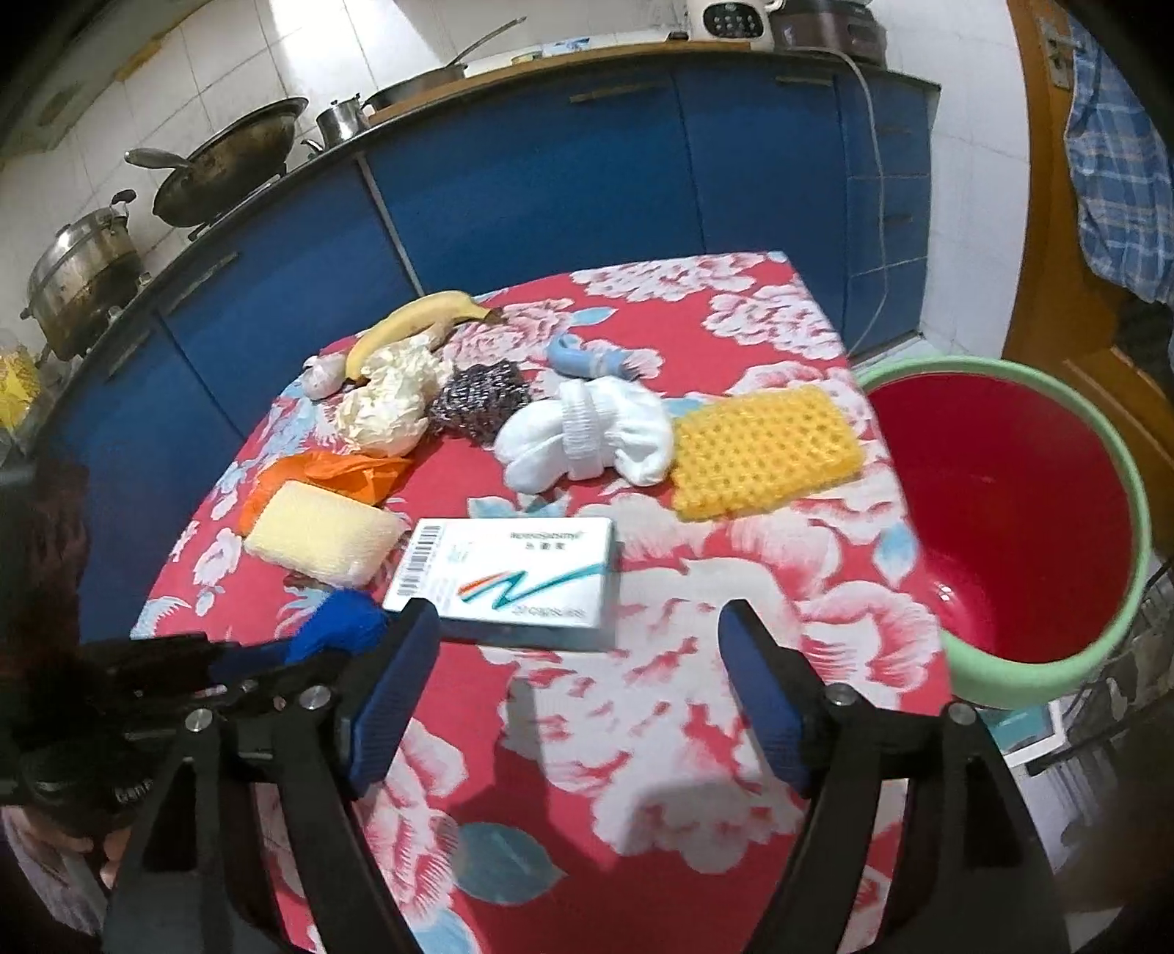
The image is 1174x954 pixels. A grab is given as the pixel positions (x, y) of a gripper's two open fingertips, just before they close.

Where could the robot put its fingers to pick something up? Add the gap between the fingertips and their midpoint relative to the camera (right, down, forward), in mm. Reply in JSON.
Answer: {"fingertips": [[641, 382], [666, 506]], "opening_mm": 88, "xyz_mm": [32, -24, 209]}

